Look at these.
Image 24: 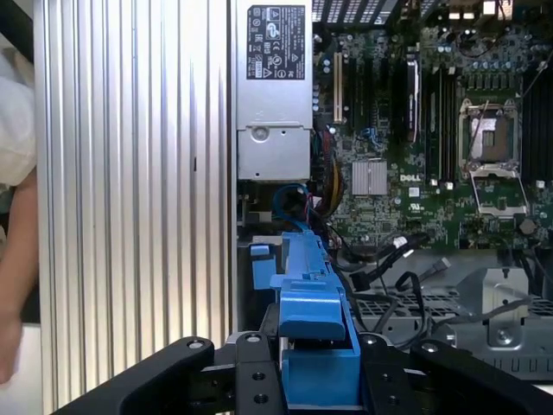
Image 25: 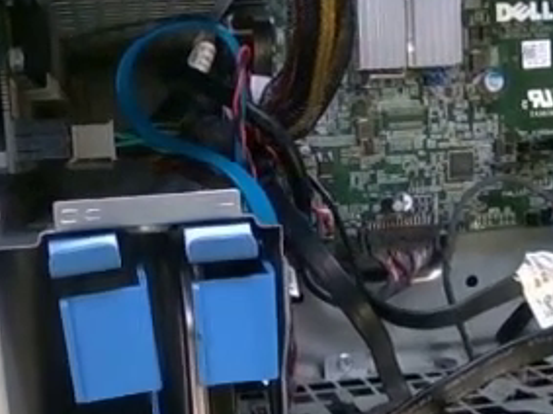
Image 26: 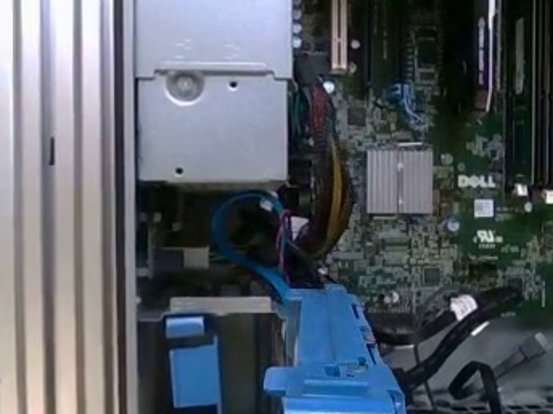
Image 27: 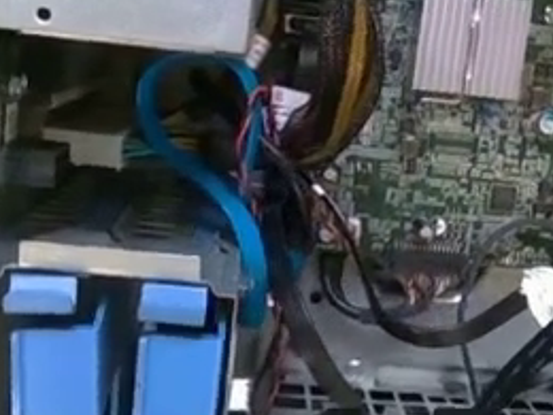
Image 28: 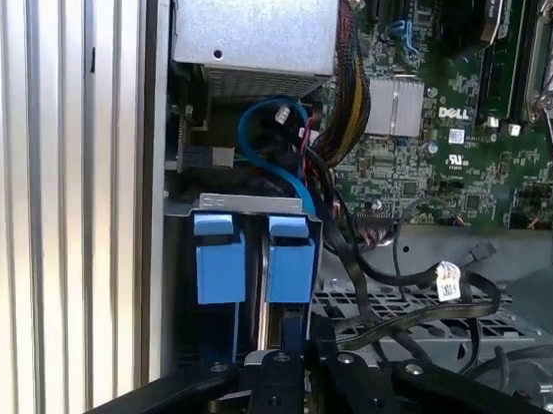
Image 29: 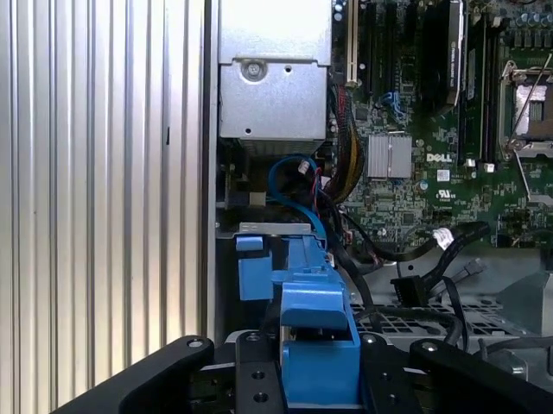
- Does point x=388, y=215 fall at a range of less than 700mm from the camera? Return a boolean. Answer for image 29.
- True
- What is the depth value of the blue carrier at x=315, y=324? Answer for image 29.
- 108mm.
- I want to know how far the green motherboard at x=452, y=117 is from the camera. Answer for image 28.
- 317mm.
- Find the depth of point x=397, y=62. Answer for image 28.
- 304mm.
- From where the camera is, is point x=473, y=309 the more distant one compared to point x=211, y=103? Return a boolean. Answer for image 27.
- True
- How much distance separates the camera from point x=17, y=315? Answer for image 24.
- 561mm.
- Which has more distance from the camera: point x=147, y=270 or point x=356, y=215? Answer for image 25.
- Point x=356, y=215.
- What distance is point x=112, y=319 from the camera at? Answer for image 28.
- 324mm.
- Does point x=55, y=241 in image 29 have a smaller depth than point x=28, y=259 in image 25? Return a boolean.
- False
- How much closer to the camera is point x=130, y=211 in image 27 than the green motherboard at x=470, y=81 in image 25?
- 88mm.
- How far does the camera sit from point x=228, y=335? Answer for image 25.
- 185mm.
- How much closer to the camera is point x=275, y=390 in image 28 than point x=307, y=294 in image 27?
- 267mm.
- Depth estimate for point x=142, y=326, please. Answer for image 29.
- 368mm.
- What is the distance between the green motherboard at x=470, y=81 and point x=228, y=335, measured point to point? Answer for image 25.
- 198mm.
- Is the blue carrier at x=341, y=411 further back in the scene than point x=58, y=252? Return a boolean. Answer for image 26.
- False
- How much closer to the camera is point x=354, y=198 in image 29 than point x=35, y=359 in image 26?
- 75mm.
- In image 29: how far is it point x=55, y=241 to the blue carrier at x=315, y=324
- 360mm.
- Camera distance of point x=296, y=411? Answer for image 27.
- 341mm.
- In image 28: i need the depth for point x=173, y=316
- 231mm.
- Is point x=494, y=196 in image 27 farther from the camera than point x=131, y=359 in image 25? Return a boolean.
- True
